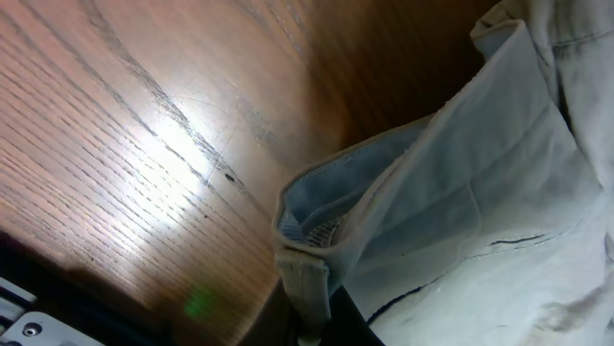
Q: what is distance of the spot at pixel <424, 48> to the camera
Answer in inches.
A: 6.8 in
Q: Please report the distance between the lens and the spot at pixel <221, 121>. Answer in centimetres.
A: 17.8 cm
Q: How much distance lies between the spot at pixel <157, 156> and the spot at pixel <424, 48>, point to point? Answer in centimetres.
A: 16.5 cm
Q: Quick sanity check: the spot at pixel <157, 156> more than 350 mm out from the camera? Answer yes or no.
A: No
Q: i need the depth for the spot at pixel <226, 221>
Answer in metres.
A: 0.202 m
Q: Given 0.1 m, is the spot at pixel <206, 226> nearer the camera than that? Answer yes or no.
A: No
